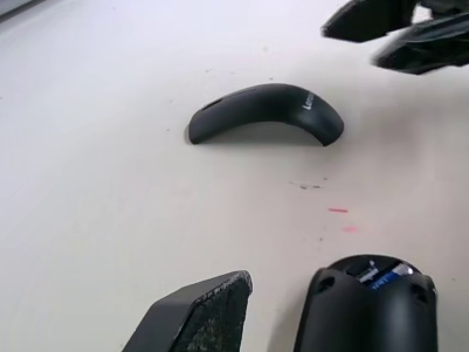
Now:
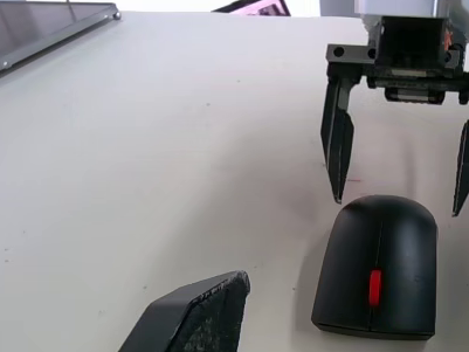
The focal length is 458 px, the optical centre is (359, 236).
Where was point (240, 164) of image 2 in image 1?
[205, 182]
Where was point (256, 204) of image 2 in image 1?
[221, 239]
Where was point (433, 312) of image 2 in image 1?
out of view
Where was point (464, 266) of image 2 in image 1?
out of view
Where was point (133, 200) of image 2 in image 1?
[74, 230]
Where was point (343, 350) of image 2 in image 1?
out of view
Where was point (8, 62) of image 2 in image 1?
out of view
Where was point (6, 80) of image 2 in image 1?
out of view
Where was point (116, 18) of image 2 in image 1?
out of view
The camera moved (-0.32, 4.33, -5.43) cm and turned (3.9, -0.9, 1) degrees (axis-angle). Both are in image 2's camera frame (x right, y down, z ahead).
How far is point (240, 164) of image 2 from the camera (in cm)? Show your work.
Match in image 1: (205, 182)
Lens distortion: small
Corrected for the turn = (205, 182) rotated by (-3.9, 0.9, -1) degrees = (213, 216)
Parallax in y = 216 - 164 = 52 px
Pixels from centre = 216 - 236 = -20 px
Depth = (focal length × move down - pixels from centre × move ahead) / parallax = (458 × 4.33 - (-20) × (-5.43)) / 52 = (1983.14 - 108.6) / 52 = 1874.54 / 52 = 36.0 cm
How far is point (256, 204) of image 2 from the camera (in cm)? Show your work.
Match in image 1: (221, 239)
Lens distortion: small
Corrected for the turn = (221, 239) rotated by (-3.9, 0.9, -1) degrees = (229, 272)
Parallax in y = 272 - 204 = 68 px
Pixels from centre = 272 - 236 = 36 px
Depth = (focal length × move down - pixels from centre × move ahead) / parallax = (458 × 4.33 - 36 × (-5.43)) / 68 = (1983.14 - (-195.48)) / 68 = 2178.62 / 68 = 32.0 cm
